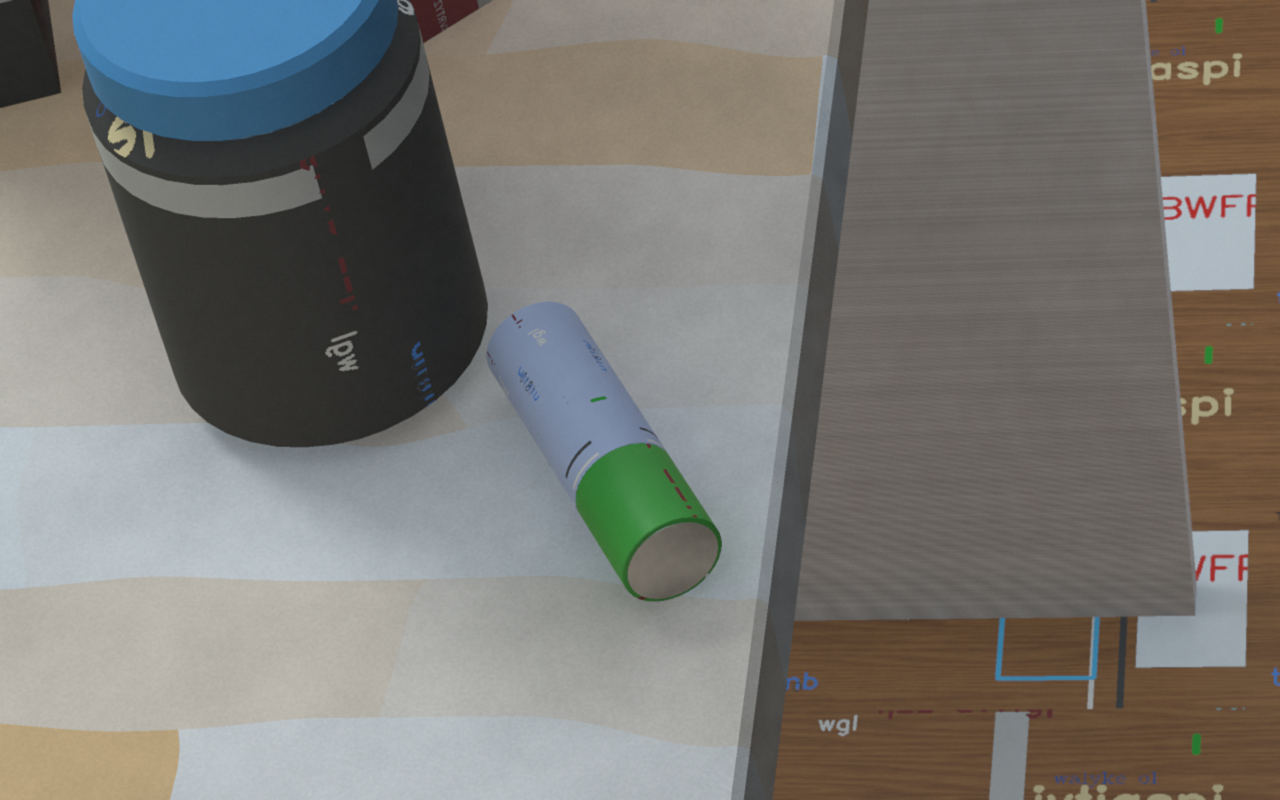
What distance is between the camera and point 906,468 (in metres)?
1.917

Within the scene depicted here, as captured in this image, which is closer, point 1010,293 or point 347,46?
point 347,46

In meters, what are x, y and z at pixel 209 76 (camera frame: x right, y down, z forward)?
(-0.080, -0.060, 0.767)

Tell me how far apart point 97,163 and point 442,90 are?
0.257 ft

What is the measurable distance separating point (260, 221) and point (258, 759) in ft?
0.337

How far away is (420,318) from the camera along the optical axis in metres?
0.818

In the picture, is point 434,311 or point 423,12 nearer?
point 434,311

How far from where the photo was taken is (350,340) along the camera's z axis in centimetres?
81.1

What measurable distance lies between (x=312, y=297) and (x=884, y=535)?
1.169m

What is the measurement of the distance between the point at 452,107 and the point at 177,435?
0.352ft

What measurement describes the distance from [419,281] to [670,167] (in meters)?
0.088

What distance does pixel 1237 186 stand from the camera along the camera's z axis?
7.120 feet

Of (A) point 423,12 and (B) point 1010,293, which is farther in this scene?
(B) point 1010,293

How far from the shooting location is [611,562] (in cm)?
78.8

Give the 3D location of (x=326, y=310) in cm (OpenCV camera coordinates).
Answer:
(-6.1, -1.8, 80.4)

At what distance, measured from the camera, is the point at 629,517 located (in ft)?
2.570

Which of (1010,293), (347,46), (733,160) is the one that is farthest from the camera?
(1010,293)

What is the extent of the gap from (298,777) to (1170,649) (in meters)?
1.222

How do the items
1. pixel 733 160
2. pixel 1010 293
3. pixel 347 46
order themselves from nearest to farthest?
pixel 347 46 → pixel 733 160 → pixel 1010 293

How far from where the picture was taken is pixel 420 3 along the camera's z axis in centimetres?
91.4

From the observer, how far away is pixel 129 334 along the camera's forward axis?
0.870 metres

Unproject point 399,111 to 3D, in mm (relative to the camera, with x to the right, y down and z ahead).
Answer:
(-46, -55, 789)

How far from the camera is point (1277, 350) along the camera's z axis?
2082mm
